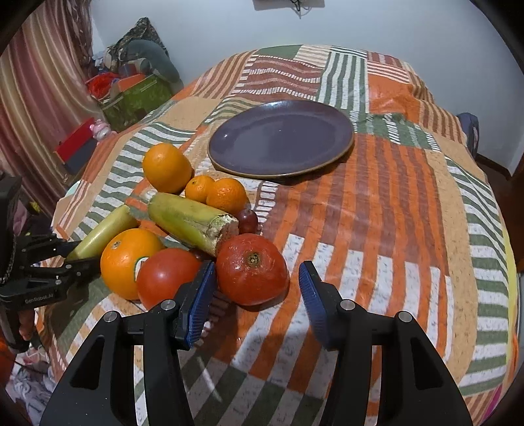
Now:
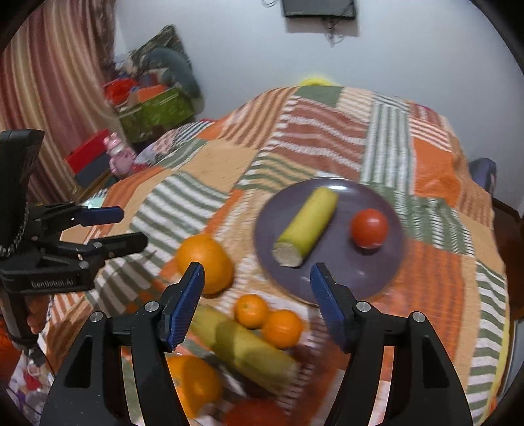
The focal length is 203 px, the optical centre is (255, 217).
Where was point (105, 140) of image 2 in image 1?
[91, 126]
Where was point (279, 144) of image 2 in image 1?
[241, 91]
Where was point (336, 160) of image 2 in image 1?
[292, 94]
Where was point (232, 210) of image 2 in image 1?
[197, 138]
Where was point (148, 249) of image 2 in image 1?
[125, 180]
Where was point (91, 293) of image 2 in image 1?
[75, 232]
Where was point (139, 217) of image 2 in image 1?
[119, 160]
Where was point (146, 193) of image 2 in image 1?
[125, 142]
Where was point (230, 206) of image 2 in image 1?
[195, 137]
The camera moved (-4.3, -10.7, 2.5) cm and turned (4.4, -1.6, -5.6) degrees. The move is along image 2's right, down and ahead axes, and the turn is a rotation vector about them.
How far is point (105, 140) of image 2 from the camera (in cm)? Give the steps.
Same point in image 1: (91, 126)
Lens distortion: too large to triangulate
Depth ≈ 70.3 cm
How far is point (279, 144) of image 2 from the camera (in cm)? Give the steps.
Same point in image 1: (241, 91)
Lens distortion: too large to triangulate
Depth ≈ 39.3 cm
